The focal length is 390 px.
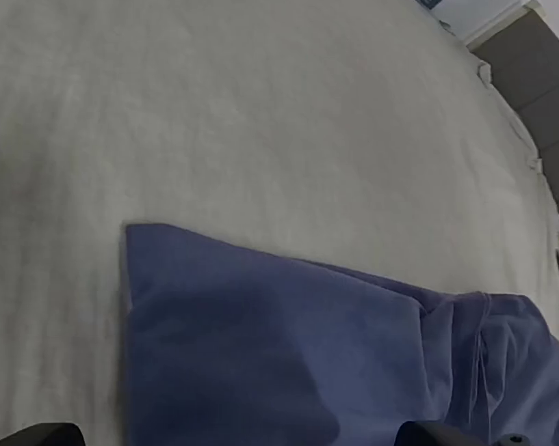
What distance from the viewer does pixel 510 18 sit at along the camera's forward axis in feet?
3.54

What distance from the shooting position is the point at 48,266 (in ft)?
0.37

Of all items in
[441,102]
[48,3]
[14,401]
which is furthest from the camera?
[441,102]

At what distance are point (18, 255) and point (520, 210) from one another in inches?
28.81

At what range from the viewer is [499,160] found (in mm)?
647

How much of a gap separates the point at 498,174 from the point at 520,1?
3.218 feet

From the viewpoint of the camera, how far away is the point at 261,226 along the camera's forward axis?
186 mm

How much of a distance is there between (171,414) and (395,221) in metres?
0.22

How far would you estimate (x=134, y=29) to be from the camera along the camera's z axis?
7.20 inches

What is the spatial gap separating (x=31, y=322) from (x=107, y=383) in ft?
0.10

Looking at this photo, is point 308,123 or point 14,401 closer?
point 14,401

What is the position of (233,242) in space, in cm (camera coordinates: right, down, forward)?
(-2.0, 0.9, 17.0)

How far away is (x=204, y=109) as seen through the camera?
0.19 metres

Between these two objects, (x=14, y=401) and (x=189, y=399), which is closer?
(x=14, y=401)

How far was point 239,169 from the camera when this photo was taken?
0.629 ft

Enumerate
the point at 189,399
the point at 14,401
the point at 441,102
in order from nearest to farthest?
1. the point at 14,401
2. the point at 189,399
3. the point at 441,102

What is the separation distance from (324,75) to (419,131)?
154 mm

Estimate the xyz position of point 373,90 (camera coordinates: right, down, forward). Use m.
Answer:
(0.093, -0.130, 0.361)

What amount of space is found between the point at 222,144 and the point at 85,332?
4.49 inches

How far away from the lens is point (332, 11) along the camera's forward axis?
391mm

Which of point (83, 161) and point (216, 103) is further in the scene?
point (216, 103)

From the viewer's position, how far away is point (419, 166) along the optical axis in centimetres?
36.3

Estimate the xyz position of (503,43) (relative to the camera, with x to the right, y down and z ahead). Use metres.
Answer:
(0.750, -0.601, 1.076)
